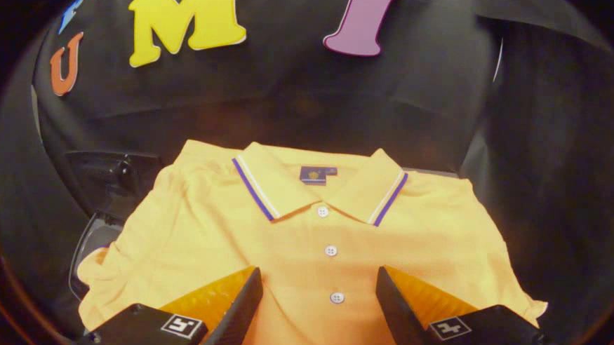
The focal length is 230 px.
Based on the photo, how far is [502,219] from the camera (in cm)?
38.8

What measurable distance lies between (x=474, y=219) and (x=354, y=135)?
488 millimetres

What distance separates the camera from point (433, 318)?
0.069 m

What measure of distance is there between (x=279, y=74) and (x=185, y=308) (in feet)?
1.837

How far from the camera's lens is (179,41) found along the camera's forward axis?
41.6 cm

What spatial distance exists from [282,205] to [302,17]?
501 mm

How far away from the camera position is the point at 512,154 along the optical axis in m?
0.352

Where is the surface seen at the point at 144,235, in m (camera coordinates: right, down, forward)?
(-0.145, 0.060, 0.154)

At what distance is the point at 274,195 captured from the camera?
190mm

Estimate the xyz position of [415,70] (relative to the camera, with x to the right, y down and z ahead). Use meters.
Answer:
(0.259, -0.295, 0.458)

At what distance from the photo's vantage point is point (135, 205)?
1.182 feet

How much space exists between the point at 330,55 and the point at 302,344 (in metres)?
0.587

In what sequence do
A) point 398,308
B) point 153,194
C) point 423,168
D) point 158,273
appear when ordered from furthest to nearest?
1. point 423,168
2. point 153,194
3. point 158,273
4. point 398,308

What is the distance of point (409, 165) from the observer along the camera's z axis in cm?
62.5

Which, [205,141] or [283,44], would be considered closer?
[283,44]

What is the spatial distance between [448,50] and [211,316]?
2.138ft

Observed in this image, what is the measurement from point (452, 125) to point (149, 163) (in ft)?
2.242

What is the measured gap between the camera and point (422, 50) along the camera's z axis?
415 millimetres

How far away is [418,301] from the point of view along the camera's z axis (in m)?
0.088

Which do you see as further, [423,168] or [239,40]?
[423,168]

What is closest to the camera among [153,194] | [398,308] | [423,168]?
[398,308]

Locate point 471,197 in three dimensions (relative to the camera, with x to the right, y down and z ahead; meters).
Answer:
(0.169, 0.028, 0.188)

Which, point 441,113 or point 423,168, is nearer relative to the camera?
point 441,113
